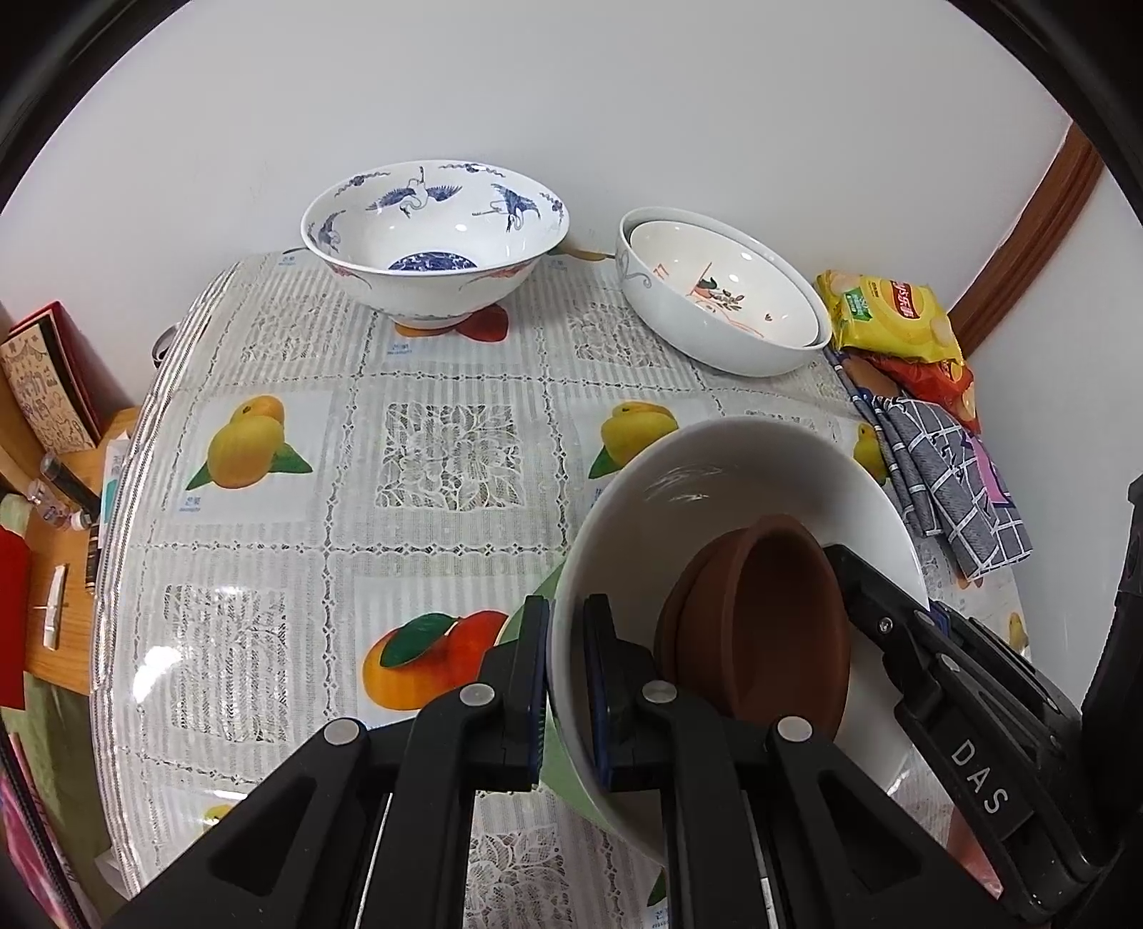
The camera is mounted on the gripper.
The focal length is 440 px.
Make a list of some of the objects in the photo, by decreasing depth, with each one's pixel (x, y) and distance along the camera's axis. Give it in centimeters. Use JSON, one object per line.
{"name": "yellow chip bag", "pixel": [880, 315], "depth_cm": 35.0}
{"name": "white floral bowl", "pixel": [426, 244], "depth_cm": 29.9}
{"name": "brown clay bowl", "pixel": [755, 625], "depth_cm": 12.4}

